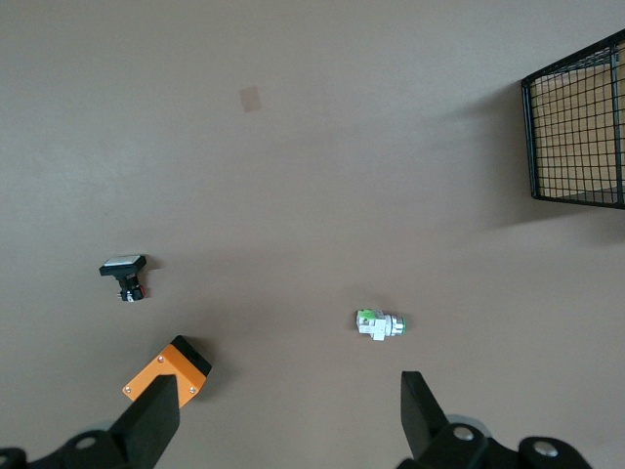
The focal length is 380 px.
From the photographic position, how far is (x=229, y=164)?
505 mm

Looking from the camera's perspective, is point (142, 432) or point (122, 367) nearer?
point (142, 432)

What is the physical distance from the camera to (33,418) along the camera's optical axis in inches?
22.77

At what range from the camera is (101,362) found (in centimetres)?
56.0

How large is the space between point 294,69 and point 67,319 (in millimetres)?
478

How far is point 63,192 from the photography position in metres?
0.514

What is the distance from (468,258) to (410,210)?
10.6 cm

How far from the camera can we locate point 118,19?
0.473m

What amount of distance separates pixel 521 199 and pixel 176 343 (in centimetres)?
51.5

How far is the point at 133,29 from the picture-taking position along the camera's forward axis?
475 mm

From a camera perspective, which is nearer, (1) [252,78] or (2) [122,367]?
(1) [252,78]

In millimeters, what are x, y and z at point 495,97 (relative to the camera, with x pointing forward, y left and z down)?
(484, -232, -182)

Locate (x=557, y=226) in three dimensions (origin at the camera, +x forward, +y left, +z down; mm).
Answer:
(513, -330, -17)

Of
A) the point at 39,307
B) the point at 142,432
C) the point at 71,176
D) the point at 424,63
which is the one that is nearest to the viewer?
the point at 142,432

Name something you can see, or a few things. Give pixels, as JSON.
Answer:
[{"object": "orange block", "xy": [168, 368]}]

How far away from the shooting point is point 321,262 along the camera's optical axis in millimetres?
527

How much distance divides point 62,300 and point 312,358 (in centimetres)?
37.3

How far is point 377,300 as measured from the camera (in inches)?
21.12
